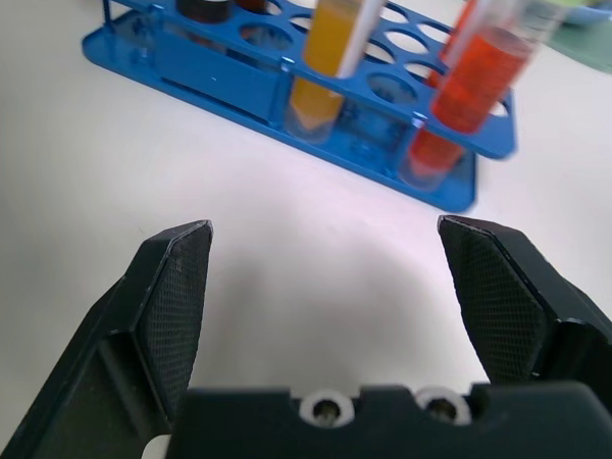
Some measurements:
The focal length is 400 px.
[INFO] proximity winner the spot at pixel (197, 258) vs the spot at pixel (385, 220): The spot at pixel (197, 258).
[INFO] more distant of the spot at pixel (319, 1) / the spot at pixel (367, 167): The spot at pixel (367, 167).
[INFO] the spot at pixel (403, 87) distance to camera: 21.7 cm.
